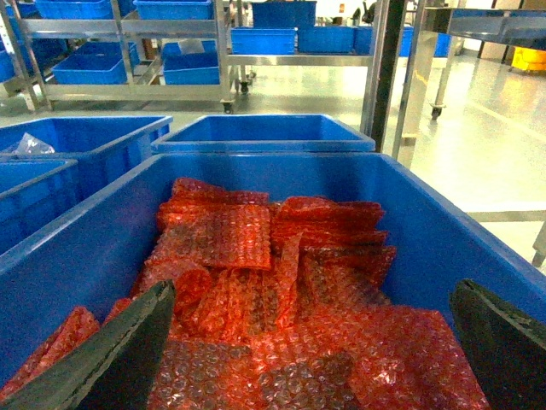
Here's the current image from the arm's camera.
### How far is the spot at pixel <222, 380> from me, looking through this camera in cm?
22.4 cm

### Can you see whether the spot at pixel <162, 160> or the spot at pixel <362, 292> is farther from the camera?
the spot at pixel <162, 160>

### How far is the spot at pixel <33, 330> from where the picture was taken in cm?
23.0 cm

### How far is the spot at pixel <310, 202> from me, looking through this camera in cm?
44.2 cm

